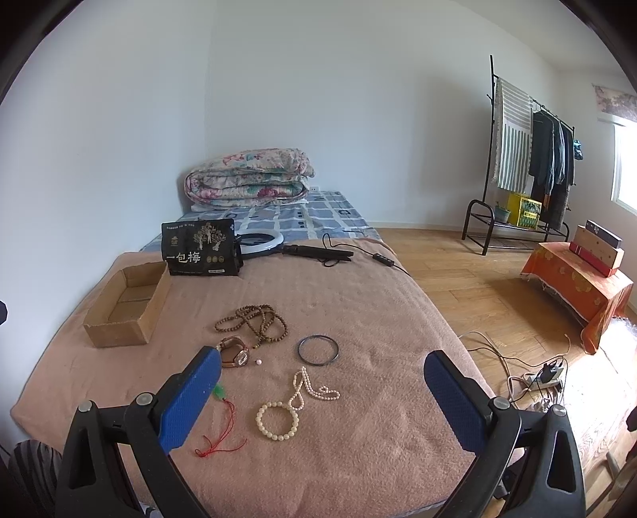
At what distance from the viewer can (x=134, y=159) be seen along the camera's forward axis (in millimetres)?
722

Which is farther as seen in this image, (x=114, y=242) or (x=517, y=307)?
(x=517, y=307)

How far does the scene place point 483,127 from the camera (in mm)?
1567

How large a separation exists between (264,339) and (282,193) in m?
1.077

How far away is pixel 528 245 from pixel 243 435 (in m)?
2.842

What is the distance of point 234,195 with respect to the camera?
127.3 cm

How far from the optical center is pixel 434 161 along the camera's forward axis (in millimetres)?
1739

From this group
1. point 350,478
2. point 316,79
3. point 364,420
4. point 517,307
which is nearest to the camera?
point 350,478

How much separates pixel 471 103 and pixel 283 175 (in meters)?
1.841

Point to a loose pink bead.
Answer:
(258, 362)

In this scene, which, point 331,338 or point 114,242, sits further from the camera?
point 114,242

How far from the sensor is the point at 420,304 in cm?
53.6

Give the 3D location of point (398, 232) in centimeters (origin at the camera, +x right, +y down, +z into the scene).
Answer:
(65.4, -36.8, 194.9)

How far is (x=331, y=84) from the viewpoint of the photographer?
4.555 feet

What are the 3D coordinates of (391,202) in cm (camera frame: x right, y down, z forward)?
(59.2, -60.7, 189.9)

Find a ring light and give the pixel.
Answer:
(259,241)

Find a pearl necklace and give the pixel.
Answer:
(313,389)

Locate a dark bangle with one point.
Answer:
(319, 350)

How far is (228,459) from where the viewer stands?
23.0cm

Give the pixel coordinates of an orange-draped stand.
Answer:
(577, 287)

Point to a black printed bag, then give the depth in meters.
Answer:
(199,247), 0.606 meters

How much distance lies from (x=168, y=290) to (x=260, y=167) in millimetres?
904

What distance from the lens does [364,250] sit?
2.568 feet
